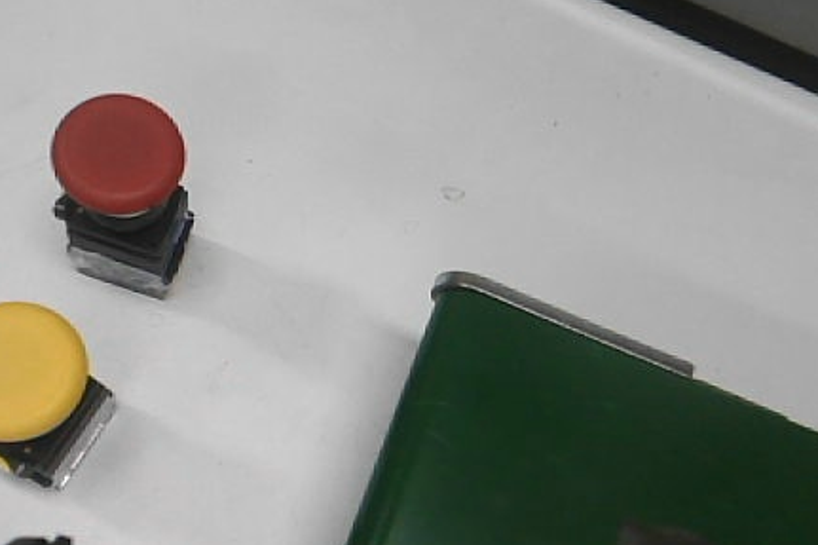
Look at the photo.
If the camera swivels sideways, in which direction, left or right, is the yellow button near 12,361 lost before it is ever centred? right
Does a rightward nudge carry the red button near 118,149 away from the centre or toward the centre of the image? toward the centre
